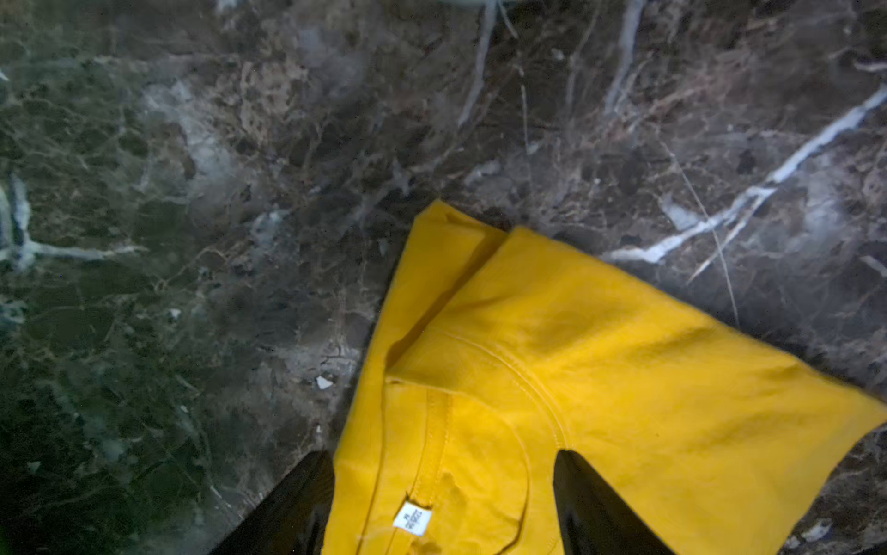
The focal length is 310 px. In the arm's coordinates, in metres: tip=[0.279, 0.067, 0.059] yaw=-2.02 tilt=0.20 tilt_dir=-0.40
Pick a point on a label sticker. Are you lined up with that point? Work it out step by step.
Label sticker: at (414, 517)
Where the gripper would land: (441, 395)
Error right in the image ~ -0.012 m
Error up in the image ~ -0.057 m
Image right, in the arm's axes = (cos(yaw), sin(yaw)) = (cos(-2.02), sin(-2.02)) = (-0.434, -0.901)
Image up, in the arm's axes = (-sin(yaw), cos(yaw)) = (0.901, -0.434)
Move = error right * image right + error up * image up = -0.012 * (-0.434, -0.901) + (-0.057) * (0.901, -0.434) = (-0.046, 0.036) m
Goal = tip + move = (0.279, 0.067) + (-0.046, 0.036) = (0.233, 0.103) m
Distance to move = sqrt((-0.046)**2 + 0.036**2) = 0.058 m
Lined up (within 0.02 m)? 0.058 >= 0.02, so no
